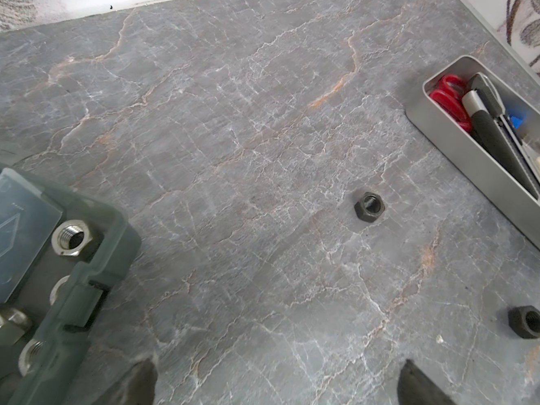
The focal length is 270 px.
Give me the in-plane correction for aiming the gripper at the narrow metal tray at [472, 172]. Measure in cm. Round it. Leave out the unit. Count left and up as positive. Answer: (-18, +1)
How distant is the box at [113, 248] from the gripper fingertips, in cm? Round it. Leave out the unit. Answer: 12
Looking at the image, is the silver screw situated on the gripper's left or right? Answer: left
